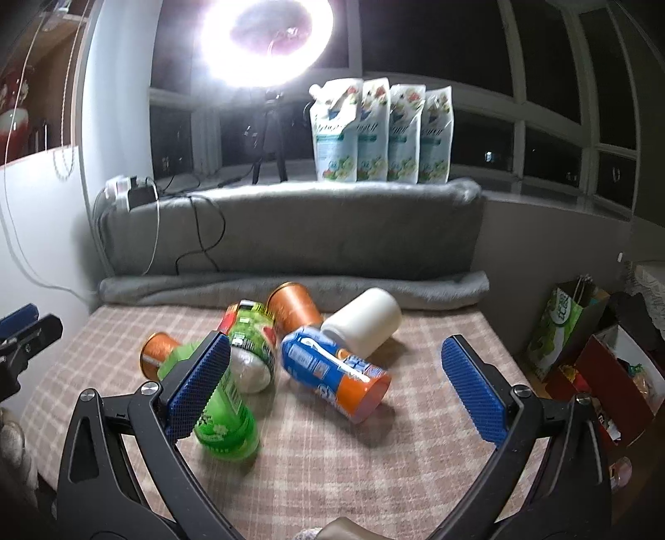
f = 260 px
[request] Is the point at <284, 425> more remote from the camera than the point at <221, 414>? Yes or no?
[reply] Yes
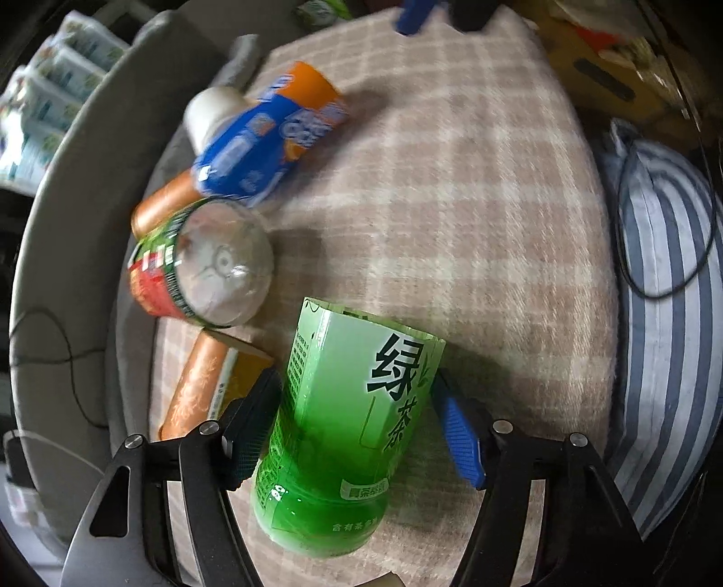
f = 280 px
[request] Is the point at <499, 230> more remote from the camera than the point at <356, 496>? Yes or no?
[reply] Yes
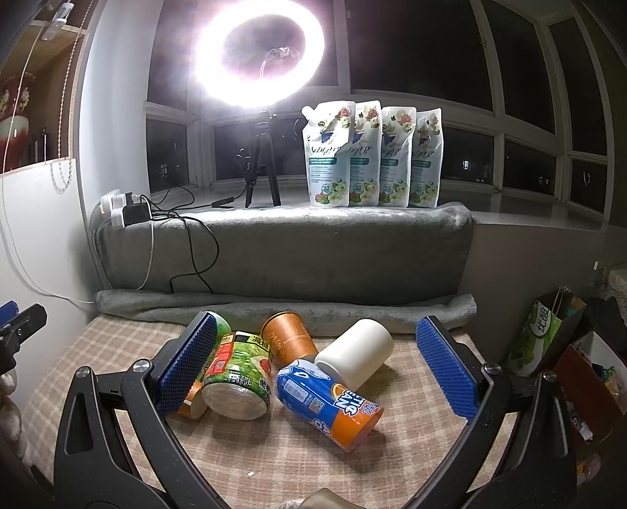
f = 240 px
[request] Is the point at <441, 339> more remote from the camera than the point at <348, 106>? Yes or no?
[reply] No
